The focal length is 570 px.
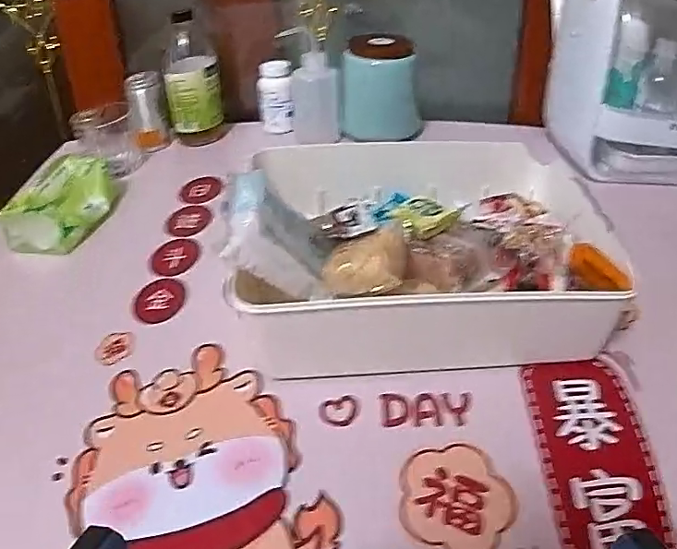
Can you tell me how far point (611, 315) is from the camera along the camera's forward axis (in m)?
0.406

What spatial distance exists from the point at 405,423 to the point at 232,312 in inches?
7.67

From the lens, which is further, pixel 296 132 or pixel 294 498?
pixel 296 132

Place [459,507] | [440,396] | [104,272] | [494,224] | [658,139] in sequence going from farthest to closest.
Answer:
[658,139], [104,272], [494,224], [440,396], [459,507]

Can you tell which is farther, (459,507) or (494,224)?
(494,224)

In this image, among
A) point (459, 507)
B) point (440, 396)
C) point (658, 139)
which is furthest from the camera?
point (658, 139)

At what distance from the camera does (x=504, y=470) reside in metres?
0.377

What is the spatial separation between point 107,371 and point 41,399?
2.61 inches

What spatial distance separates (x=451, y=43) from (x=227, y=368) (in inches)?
23.45

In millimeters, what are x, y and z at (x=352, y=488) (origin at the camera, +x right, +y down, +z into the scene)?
(9, 146, 371)

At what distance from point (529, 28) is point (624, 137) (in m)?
0.235

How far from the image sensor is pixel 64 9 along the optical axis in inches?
28.22

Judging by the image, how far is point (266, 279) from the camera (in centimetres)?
42.2

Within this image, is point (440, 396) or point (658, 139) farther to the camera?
point (658, 139)

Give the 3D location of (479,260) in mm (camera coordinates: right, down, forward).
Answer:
(123, -14, 488)

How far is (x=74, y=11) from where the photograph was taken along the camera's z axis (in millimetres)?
720

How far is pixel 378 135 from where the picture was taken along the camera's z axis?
29.61 inches

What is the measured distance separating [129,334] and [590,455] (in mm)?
406

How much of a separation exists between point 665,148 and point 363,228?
0.449 meters

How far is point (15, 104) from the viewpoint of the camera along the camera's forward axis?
33.97 inches

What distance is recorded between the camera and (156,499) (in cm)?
36.5

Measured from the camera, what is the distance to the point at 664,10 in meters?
0.556

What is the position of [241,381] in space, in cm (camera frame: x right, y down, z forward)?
(-7.9, 8.5, 44.9)
